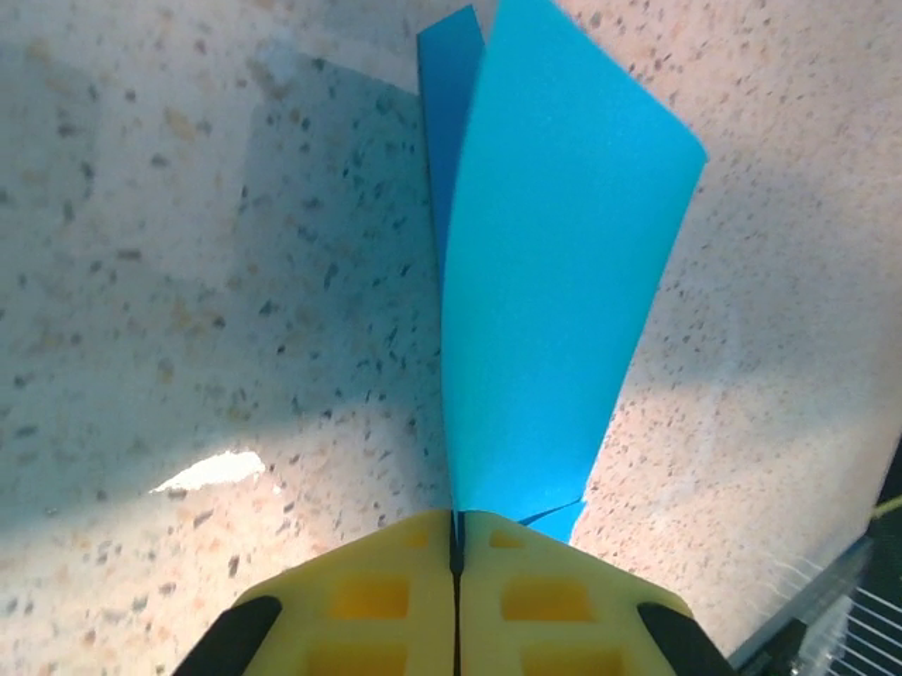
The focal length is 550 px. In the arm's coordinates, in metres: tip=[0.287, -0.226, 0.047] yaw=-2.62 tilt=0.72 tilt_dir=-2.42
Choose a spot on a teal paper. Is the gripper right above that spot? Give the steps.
Teal paper: pixel (578, 169)
Where the gripper would land: (346, 449)
Gap right in the picture ≈ 0.057 m
Gap up in the picture ≈ 0.057 m
Picture right, in the arm's axes = (cos(yaw), sin(yaw)) = (cos(-2.62), sin(-2.62)) = (-0.867, -0.498)
Picture up, in the arm's axes = (-sin(yaw), cos(yaw)) = (0.498, -0.867)
Move = gap right * picture right + gap up * picture up = 0.057 * (-0.867, -0.498) + 0.057 * (0.498, -0.867) = (-0.021, -0.078) m
New position = tip + move = (0.287, -0.226) + (-0.021, -0.078) = (0.266, -0.304) m
Length of the move = sqrt((-0.021)^2 + (-0.078)^2) = 0.081 m
Lined up (within 0.02 m)? 0.081 >= 0.02, so no
